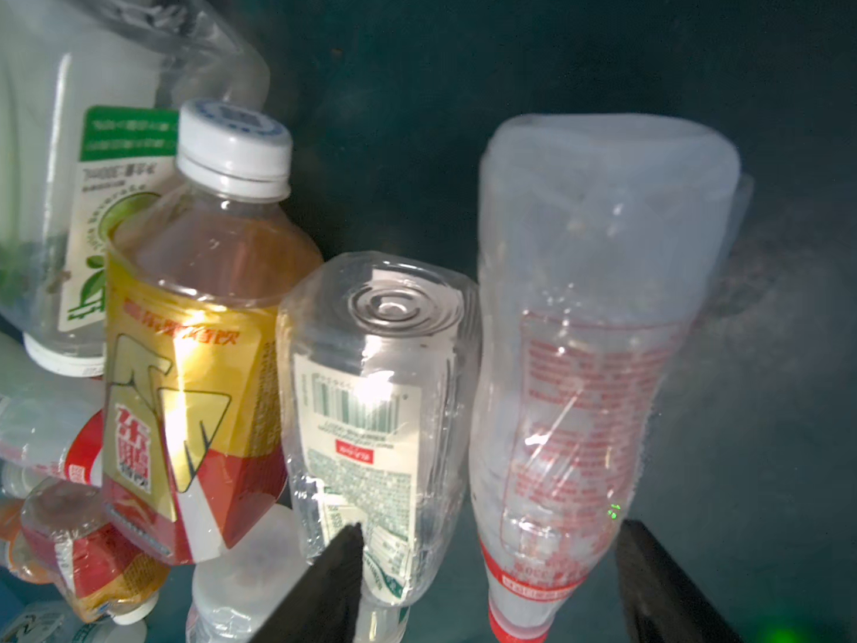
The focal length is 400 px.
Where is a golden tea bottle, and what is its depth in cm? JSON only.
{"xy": [208, 258], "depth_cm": 12.3}
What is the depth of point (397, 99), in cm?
13.7
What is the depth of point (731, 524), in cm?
15.5
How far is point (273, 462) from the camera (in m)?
0.186
